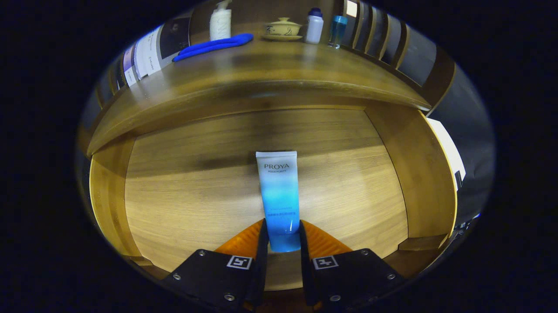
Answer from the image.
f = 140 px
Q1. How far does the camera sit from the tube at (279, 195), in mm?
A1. 124 millimetres

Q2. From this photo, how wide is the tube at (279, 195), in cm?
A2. 3.3 centimetres

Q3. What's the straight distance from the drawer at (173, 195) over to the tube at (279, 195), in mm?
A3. 154 millimetres

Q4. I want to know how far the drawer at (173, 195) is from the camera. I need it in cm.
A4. 15.3 centimetres

